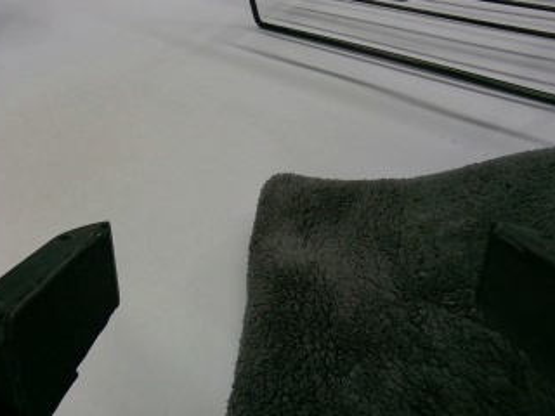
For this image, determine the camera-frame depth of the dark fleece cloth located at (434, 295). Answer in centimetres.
12.5 cm
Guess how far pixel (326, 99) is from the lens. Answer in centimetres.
21.4 cm
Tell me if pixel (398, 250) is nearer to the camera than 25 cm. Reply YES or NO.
YES
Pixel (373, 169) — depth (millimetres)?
179 mm
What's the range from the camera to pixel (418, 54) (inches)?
8.7 in
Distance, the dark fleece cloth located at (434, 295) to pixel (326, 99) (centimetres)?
12.9 cm
